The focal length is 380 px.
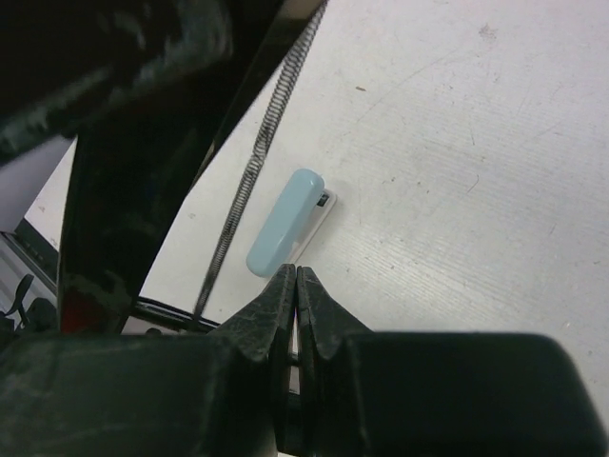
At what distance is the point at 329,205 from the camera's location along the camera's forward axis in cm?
35.9

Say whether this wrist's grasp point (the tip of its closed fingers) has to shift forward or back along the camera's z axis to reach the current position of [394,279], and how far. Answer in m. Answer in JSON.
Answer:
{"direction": "forward", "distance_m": 0.169}

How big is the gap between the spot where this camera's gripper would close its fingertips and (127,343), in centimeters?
11.7

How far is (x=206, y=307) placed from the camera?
1.252ft

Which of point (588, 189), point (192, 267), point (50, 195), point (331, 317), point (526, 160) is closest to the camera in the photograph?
point (331, 317)

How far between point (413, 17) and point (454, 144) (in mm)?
161

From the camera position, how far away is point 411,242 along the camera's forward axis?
0.32m

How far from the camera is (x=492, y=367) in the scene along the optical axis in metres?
0.03

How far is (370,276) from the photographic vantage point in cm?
32.7

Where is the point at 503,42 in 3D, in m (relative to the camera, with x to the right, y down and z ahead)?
(0.188, -0.173, 0.346)

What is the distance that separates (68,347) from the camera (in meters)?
0.03

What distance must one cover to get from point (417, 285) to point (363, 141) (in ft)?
0.49

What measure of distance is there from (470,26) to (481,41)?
0.02 metres

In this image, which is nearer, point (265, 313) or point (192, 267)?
point (265, 313)

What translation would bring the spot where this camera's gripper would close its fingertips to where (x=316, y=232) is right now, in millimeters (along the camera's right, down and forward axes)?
(16, -13, 211)

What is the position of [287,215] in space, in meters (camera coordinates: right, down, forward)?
(-0.013, -0.010, 0.327)

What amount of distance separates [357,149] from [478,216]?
130mm

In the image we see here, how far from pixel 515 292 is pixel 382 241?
4.35 inches

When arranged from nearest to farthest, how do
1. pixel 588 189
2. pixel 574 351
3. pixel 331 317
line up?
pixel 331 317 < pixel 574 351 < pixel 588 189

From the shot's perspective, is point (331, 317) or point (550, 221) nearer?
point (331, 317)

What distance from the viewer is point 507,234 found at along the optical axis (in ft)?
0.97

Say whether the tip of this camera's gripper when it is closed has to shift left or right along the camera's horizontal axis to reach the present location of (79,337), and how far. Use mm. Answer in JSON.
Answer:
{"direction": "left", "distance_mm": 17}

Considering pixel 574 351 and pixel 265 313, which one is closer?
pixel 265 313

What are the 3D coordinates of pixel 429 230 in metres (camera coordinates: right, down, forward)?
(0.108, 0.003, 0.320)

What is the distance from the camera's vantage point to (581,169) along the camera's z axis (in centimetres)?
28.9

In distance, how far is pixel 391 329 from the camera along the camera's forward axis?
1.006 feet

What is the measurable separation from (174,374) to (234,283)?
0.35 m
